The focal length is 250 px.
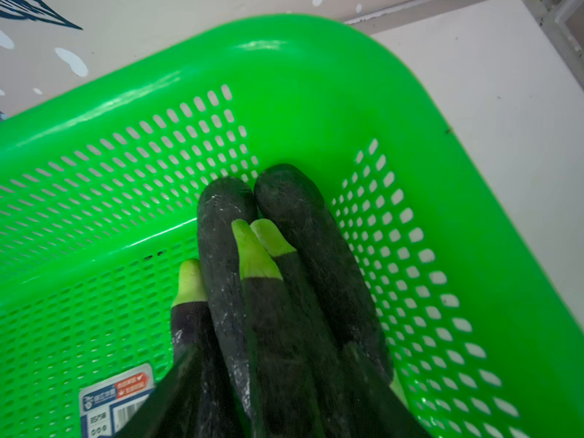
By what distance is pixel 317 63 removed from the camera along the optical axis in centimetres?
10.1

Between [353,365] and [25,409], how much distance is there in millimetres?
237

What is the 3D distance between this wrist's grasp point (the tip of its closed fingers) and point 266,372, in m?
0.006

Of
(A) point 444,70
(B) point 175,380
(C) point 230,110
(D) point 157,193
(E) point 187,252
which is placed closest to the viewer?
(B) point 175,380

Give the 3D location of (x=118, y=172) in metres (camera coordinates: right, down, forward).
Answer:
(-0.097, -0.024, 0.129)

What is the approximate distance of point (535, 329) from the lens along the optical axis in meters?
0.07

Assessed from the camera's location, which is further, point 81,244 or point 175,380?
point 81,244

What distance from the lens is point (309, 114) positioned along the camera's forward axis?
12.0cm

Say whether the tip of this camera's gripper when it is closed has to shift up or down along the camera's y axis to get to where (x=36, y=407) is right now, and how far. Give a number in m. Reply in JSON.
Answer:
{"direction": "down", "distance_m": 0.073}

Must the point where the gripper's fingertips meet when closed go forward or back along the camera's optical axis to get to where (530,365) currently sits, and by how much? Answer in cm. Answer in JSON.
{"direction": "back", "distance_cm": 2.1}

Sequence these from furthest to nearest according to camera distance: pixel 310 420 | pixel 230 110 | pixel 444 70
pixel 444 70, pixel 230 110, pixel 310 420

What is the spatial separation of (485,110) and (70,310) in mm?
340

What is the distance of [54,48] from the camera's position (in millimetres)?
210

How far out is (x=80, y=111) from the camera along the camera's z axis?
0.10m

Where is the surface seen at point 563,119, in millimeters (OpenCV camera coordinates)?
(186, -64, 185)

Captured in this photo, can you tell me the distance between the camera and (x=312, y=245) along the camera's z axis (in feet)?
0.45

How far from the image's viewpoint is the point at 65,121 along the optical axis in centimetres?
10.4

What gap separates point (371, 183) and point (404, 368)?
0.297 feet

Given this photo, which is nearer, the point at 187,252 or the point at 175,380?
the point at 175,380

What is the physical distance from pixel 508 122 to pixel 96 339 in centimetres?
32.9

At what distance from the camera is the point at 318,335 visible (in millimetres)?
114

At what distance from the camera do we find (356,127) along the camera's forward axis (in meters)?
0.11

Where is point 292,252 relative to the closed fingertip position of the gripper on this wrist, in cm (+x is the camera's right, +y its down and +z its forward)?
(0.7, -3.4, 3.4)

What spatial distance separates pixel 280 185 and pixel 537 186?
6.63 inches

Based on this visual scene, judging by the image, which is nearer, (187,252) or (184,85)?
(184,85)

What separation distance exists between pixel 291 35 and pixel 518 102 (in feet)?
0.61

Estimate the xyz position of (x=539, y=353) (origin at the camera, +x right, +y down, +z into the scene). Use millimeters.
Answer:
(66, 34, 72)
